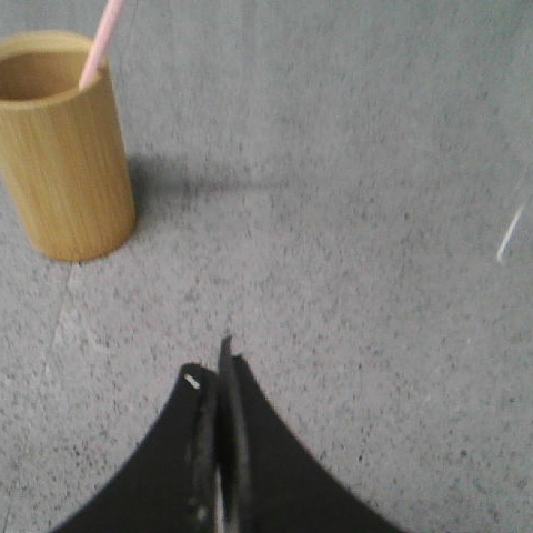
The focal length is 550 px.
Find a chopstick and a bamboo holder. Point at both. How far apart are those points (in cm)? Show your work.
Chopstick: at (102, 42), depth ≈ 28.8 cm
Bamboo holder: at (56, 146), depth ≈ 30.5 cm
Gap across the image ≈ 5.9 cm
Depth gap = 30.5 − 28.8 = 1.7 cm
Distance = √(gap across the image² + depth gap²) = √(5.9² + 1.7²) = 6.1 cm
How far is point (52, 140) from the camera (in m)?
0.30
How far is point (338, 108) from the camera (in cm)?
48.2
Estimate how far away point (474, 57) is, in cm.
52.4
